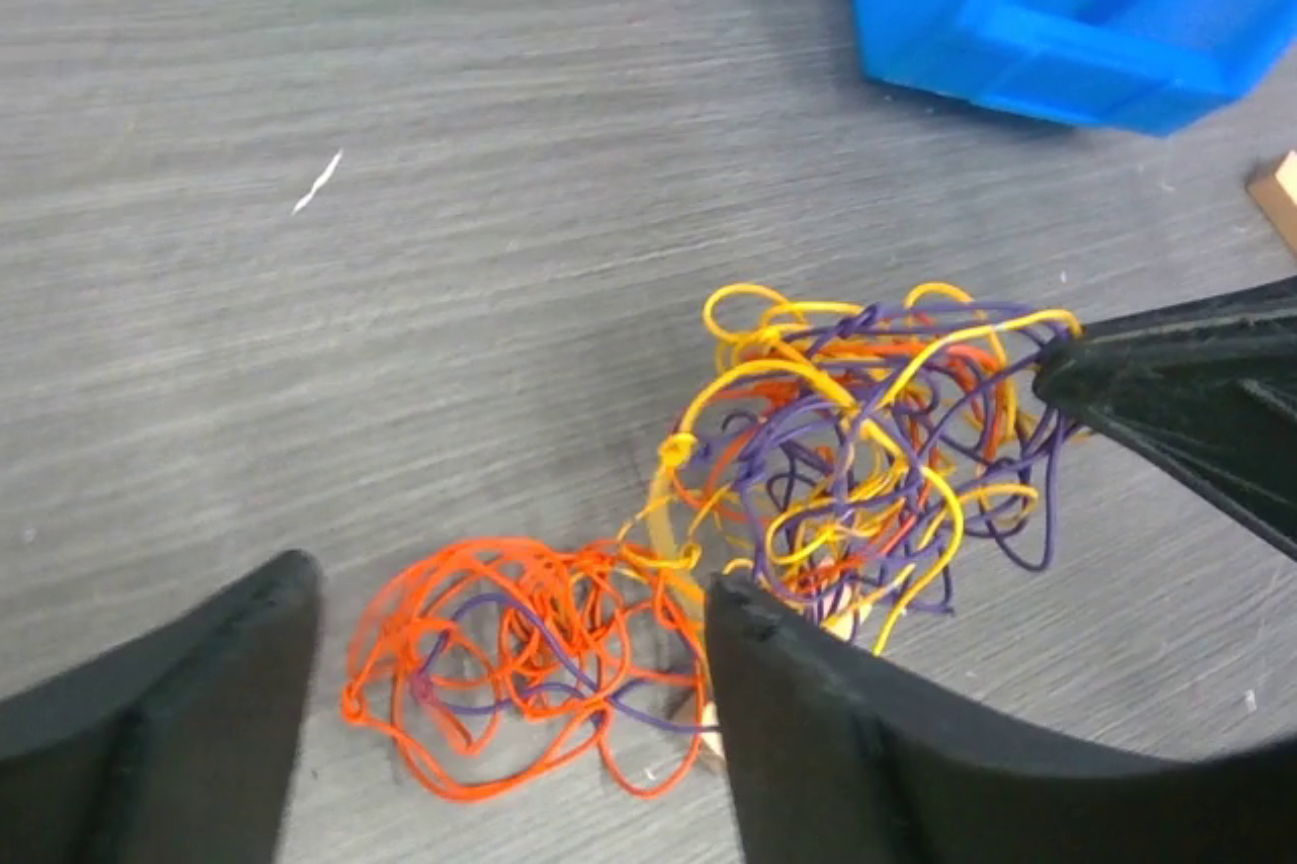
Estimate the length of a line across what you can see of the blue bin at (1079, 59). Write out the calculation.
True size ≈ 15.6 cm
Edge pixels: (865, 64), (1273, 64)
Size in the image = 1273 - 865 = 408 px
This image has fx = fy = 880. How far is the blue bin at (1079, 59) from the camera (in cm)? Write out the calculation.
Depth = focal length · true size / size in the image = 880 · 15.6 / 408 = 33.6 cm
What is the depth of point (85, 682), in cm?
9.0
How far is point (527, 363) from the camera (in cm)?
27.3
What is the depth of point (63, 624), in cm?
21.5
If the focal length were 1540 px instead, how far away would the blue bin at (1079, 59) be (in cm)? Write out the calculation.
Depth = focal length · true size / size in the image = 1540 · 15.6 / 408 = 58.9 cm
